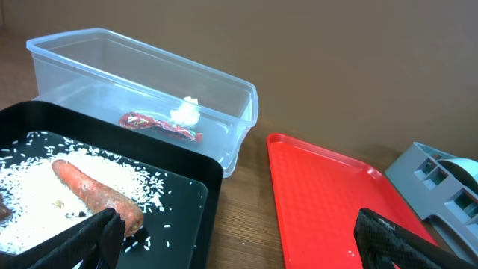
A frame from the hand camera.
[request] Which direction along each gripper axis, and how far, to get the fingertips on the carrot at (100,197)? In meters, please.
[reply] 0.140 m to the left, 0.092 m down and 0.120 m forward
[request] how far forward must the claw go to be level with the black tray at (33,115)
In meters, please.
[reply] around 0.225 m
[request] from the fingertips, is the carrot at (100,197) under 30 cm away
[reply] yes
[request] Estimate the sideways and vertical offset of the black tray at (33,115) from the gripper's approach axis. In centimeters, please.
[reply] 27.1 cm to the left and 4.4 cm down
